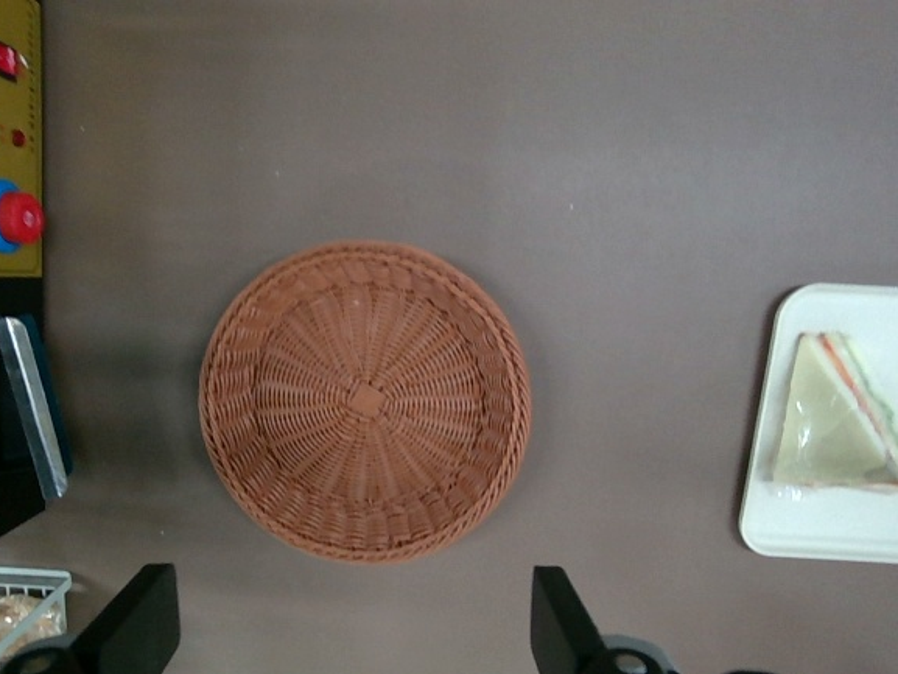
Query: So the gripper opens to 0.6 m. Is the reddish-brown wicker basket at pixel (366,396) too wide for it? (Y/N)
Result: N
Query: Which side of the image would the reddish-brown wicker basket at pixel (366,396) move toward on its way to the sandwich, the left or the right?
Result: right
